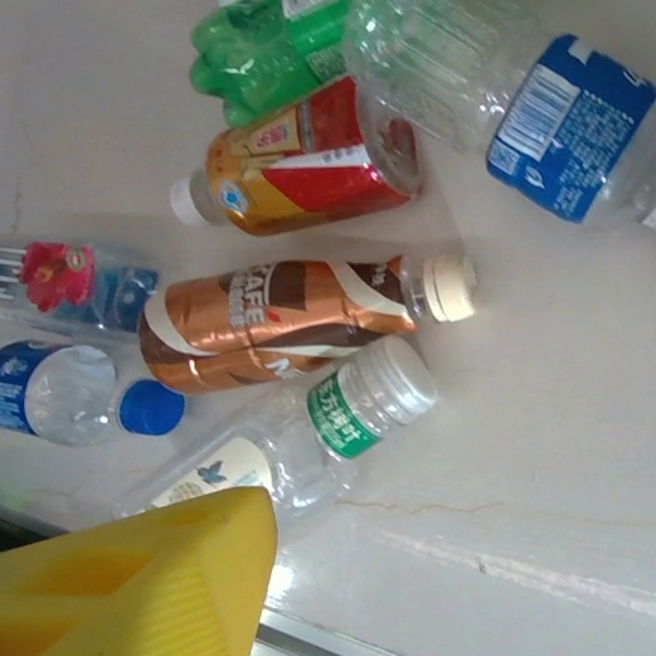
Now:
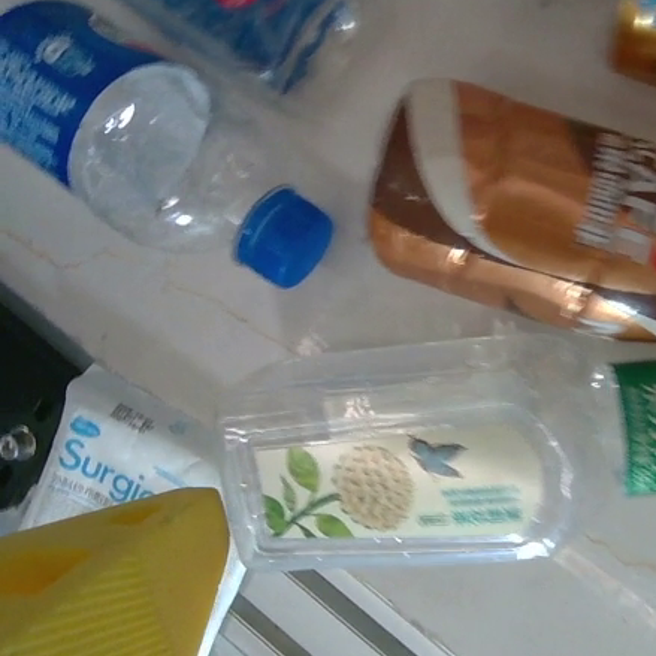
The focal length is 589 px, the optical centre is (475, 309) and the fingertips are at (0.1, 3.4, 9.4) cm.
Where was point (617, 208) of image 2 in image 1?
[243, 302]
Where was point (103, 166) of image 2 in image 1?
[43, 412]
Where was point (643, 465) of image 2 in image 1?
[328, 428]
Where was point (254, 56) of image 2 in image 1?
[93, 320]
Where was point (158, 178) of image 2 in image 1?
[70, 405]
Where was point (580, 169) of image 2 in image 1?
[222, 294]
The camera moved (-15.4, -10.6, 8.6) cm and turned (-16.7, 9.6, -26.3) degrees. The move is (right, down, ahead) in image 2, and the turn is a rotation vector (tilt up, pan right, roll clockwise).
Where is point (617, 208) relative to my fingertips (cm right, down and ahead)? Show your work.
Match in image 1: (243, 302)
Lens distortion: small
Without the rotation = (243, 302) rotated by (16.7, -9.6, 26.3) degrees = (174, -26)
Parallax in x = 174 - 617 = -443 px
Pixels from centre = 174 - 475 = -301 px
Depth = (focal length * move right - pixels from centre * move ahead) / parallax = (589 * (-15.4) - (-301) * 8.6) / (-443) = (-9070.6 - (-2588.6)) / (-443) = -6482 / (-443) = 14.6 cm
Right of the camera = (x - centre x) * depth / focal length = (617 - 475) * 14.6 / 589 = 3.5 cm
Down from the camera = (y - centre y) * depth / focal length = (208 - 309) * 14.6 / 589 = -2.5 cm
Offset = (right, down, depth) - fingertips = (3.5, -2.5, 14.6) - (0.1, 3.4, 9.4) = (3.4, -5.9, 5.2) cm
Between the fingers? no
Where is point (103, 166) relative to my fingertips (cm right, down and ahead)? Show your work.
Match in image 1: (43, 412)
Lens distortion: small
Without the rotation = (43, 412) rotated by (16.7, -9.6, 26.3) degrees = (-114, -24)
Parallax in x = -114 - 103 = -217 px
Pixels from centre = -114 - 475 = -589 px
Depth = (focal length * move right - pixels from centre * move ahead) / parallax = (589 * (-15.4) - (-589) * 8.6) / (-217) = (-9070.6 - (-5065.4)) / (-217) = -4005.2 / (-217) = 18.5 cm
Right of the camera = (x - centre x) * depth / focal length = (103 - 475) * 18.5 / 589 = -11.7 cm
Down from the camera = (y - centre y) * depth / focal length = (166 - 309) * 18.5 / 589 = -4.5 cm
Offset = (right, down, depth) - fingertips = (-11.7, -4.5, 18.5) - (0.1, 3.4, 9.4) = (-11.8, -7.9, 9.1) cm
Between the fingers? no
